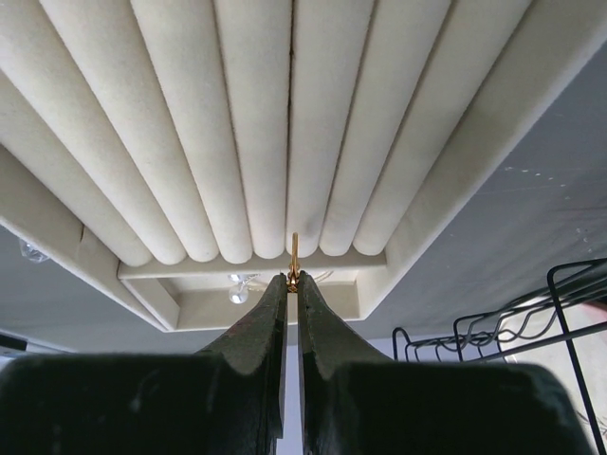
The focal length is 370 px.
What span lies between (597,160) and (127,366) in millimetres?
182

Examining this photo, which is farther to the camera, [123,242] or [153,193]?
[123,242]

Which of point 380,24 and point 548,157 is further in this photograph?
point 548,157

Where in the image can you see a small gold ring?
(293, 252)

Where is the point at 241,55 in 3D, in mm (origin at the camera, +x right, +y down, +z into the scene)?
(-13, -36, 76)

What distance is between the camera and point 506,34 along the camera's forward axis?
0.07 metres

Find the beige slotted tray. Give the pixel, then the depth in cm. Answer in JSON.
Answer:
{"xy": [190, 123], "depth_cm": 9.2}

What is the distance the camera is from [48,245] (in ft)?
0.39

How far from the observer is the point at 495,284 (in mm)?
306

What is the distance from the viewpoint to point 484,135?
93 mm

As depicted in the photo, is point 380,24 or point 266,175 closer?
point 380,24

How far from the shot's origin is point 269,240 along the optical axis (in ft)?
0.51

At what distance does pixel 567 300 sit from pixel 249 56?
1.101 feet

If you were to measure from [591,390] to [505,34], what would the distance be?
39.5cm

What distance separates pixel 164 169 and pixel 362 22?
0.07 metres

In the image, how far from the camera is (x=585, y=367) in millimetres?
332

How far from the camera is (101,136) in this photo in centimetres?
9.3

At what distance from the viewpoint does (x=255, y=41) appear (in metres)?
0.07

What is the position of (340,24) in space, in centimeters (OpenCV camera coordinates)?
(0.7, -4.0, 7.2)
